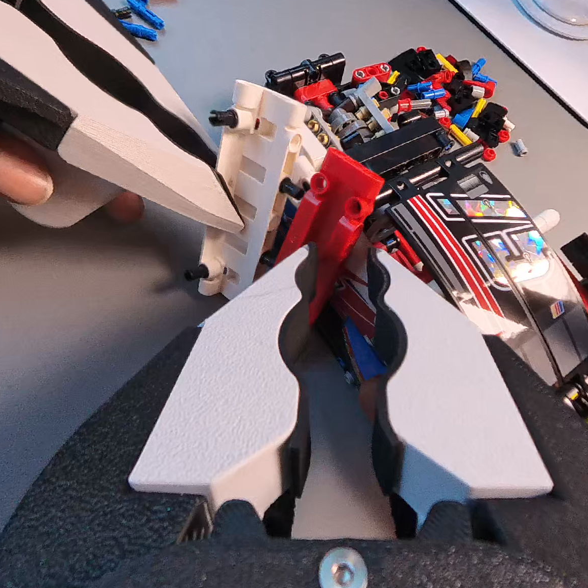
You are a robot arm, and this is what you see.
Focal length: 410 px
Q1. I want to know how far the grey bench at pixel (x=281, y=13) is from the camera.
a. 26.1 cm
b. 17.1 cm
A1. a

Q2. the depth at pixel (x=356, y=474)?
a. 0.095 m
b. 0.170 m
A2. b

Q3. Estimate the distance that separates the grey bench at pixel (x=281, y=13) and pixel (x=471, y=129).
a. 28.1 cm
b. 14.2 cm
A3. b

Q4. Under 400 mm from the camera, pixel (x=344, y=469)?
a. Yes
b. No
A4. a

